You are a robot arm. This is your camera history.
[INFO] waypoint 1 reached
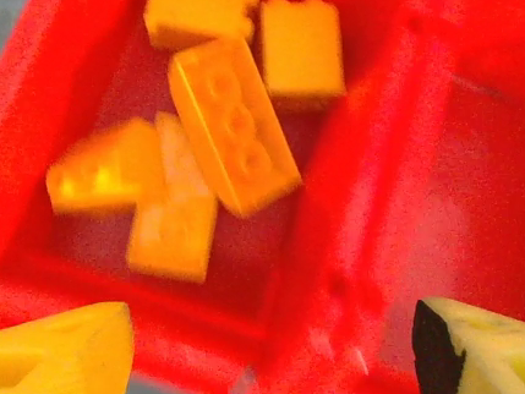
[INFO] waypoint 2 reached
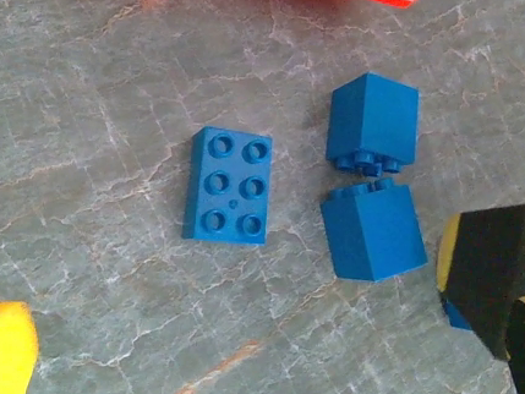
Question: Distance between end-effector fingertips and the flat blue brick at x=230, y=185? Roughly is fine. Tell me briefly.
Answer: 11 centimetres.

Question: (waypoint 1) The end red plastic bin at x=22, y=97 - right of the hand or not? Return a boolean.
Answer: false

